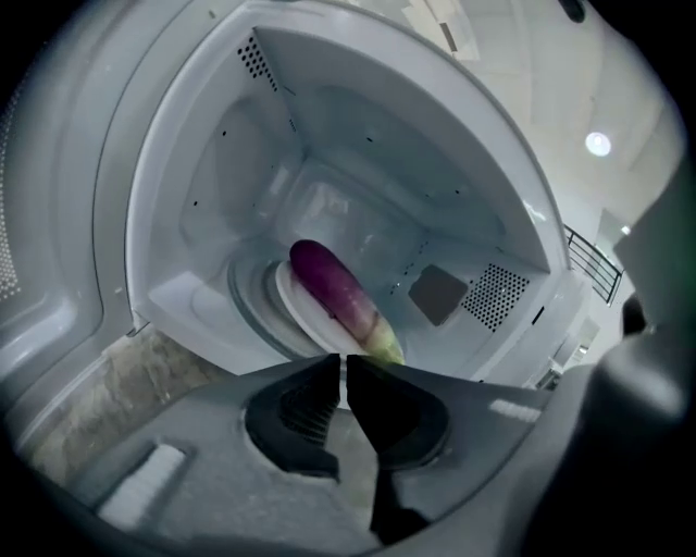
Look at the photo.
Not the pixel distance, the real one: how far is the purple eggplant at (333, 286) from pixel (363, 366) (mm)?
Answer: 78
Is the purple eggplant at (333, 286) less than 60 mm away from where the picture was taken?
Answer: No.
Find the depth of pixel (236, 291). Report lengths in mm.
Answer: 127
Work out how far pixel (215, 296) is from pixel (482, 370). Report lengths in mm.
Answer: 249
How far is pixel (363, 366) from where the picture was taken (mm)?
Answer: 88
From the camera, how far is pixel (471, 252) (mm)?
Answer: 195
